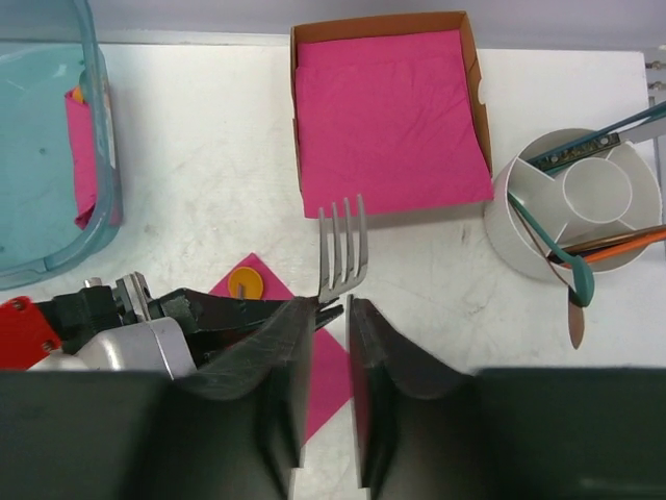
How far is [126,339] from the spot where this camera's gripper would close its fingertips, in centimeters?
6.5

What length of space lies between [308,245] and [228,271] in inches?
3.97

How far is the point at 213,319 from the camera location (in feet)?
0.621

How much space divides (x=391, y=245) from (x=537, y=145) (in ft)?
0.613

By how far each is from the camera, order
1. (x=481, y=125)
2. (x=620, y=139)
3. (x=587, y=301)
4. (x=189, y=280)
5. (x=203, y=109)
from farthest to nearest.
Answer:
(x=203, y=109)
(x=189, y=280)
(x=481, y=125)
(x=620, y=139)
(x=587, y=301)

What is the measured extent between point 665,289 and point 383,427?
567 mm

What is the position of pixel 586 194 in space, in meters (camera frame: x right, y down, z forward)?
(0.252, -0.053, 0.400)

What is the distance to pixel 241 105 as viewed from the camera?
53.2cm

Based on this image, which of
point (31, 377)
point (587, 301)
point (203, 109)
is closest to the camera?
point (31, 377)

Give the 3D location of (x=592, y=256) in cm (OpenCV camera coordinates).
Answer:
(25.1, 0.8, 38.9)

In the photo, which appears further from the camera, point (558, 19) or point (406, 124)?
point (558, 19)

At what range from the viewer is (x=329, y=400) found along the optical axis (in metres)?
0.458

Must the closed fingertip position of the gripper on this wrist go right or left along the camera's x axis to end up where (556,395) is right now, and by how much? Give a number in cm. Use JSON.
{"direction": "right", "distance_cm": 2.0}

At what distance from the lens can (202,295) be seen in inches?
7.54

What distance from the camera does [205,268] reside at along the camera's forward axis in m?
0.493

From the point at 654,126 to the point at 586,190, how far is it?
79mm

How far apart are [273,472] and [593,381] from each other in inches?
1.98

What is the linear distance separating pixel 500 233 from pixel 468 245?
6.1 cm

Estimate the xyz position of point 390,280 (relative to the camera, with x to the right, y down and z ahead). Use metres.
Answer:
(0.070, 0.038, 0.481)

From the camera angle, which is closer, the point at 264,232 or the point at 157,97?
the point at 264,232

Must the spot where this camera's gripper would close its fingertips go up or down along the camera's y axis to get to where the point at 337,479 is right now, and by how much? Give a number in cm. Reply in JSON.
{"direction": "down", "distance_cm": 23.3}

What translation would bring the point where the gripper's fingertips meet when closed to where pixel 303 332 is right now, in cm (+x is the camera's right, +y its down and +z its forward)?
(-0.4, 0.3, -4.4)

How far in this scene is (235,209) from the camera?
1.659 ft

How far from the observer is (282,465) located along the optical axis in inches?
2.36

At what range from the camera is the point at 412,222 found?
1.619 ft

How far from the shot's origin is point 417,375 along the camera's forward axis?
76 mm
